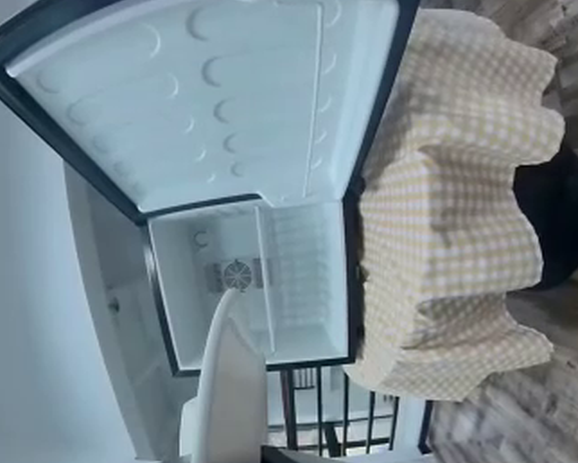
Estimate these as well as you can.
Operator: From the viewpoint of this shot, is the surface at (38, 365) under 3000 millimetres away?
A. Yes
B. No
Robot: A
Operator: What's the distance to the surface at (65, 252) from the camera position?
A. 2516 millimetres
B. 1394 millimetres
Robot: B
Operator: Depth of the surface at (83, 424) minus depth of the surface at (178, 148)?
A. 1989 millimetres
B. 4173 millimetres
C. 948 millimetres
Robot: C
Operator: I want the one farther from the camera, the surface at (60, 460) or the surface at (175, 345).
A. the surface at (175, 345)
B. the surface at (60, 460)
Robot: B
Operator: the depth at the surface at (417, 257)?
A. 229 millimetres
B. 1007 millimetres
C. 375 millimetres
D. 614 millimetres
Robot: C
Operator: Estimate how far the surface at (178, 148) lies from the surface at (417, 257) in the physical scene.
A. 375 millimetres
B. 182 millimetres
Robot: A
Operator: For the log: distance between the surface at (65, 252) and the surface at (38, 365)?
A. 1371 millimetres
B. 976 millimetres
Robot: B
Operator: Distance, the surface at (175, 345) to the surface at (60, 460)?
A. 2053 millimetres
B. 935 millimetres
C. 4508 millimetres
D. 9901 millimetres
Robot: A
